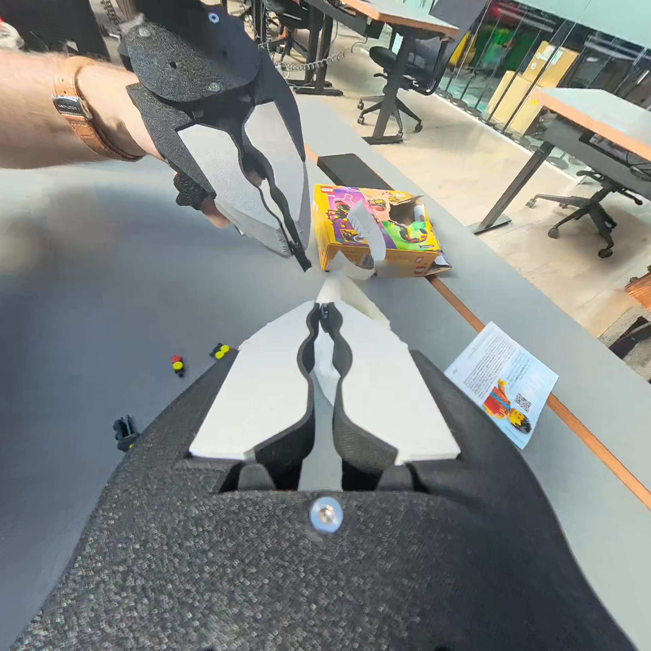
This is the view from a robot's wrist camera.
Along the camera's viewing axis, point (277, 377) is 8.3 centimetres out.
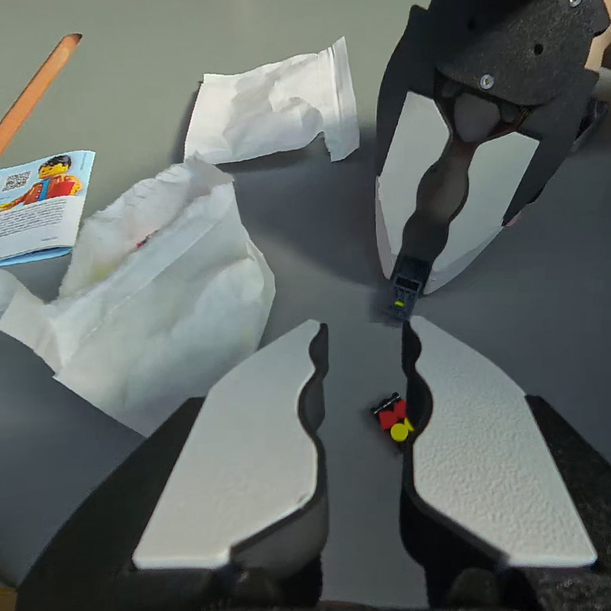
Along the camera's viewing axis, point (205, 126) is 36.4 centimetres out.
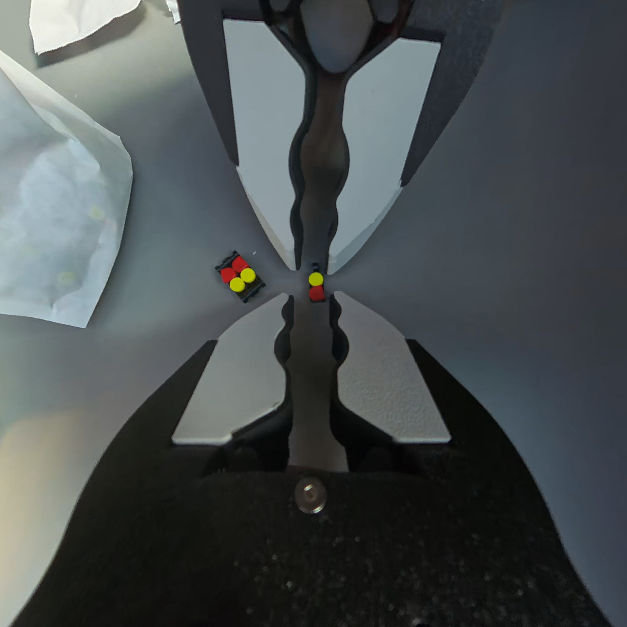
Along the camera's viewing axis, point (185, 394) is 7.4 centimetres out.
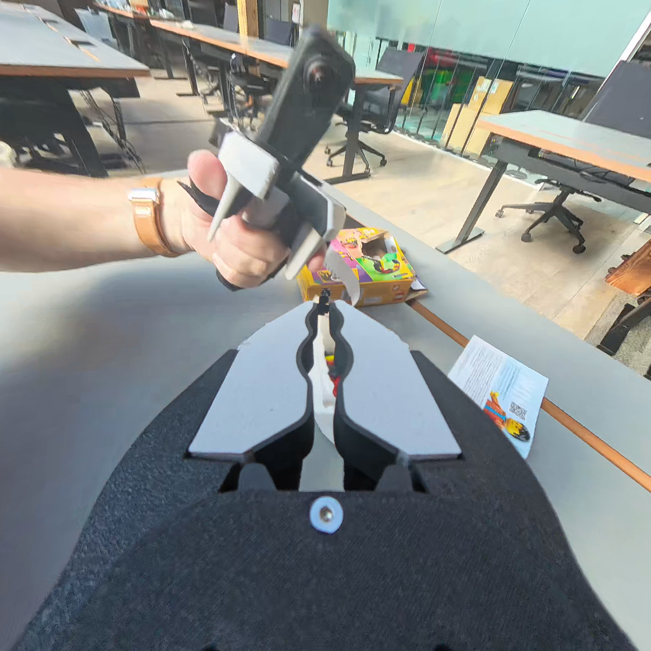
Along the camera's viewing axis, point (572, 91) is 259.0 centimetres out.
